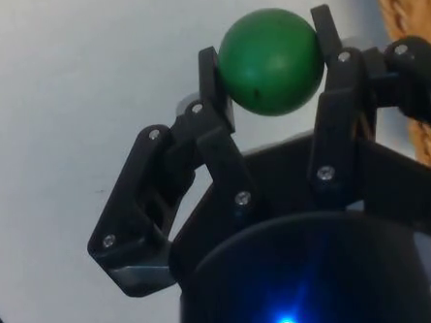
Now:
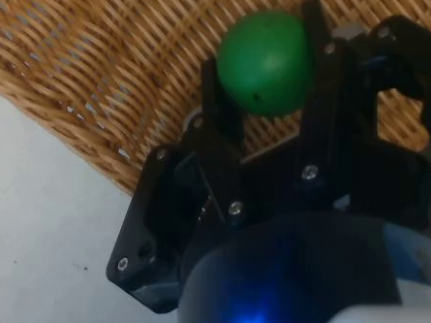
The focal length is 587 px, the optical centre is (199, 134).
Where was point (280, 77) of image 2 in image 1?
moved
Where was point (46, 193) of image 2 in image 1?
[256, 0]
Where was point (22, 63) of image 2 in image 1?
out of view
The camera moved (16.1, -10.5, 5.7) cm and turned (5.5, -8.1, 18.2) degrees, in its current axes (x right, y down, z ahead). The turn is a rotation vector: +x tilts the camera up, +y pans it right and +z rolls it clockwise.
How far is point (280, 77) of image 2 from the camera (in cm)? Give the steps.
Match in image 1: it moved, so can't triangulate
Depth: about 20.1 cm
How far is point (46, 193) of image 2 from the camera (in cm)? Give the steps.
Match in image 1: (256, 0)
Lens distortion: small
With the camera's turn undone = (256, 0) rotated by (-5.5, 8.1, -18.2) degrees = (302, 31)
Parallax in x = 302 - 46 = 256 px
Pixels from centre = 302 - 199 = 103 px
Depth = (focal length * move right - pixels from centre * move ahead) / parallax = (587 * 16.1 - 103 * 5.7) / 256 = (9450.7 - 587.1) / 256 = 8863.6 / 256 = 34.6 cm
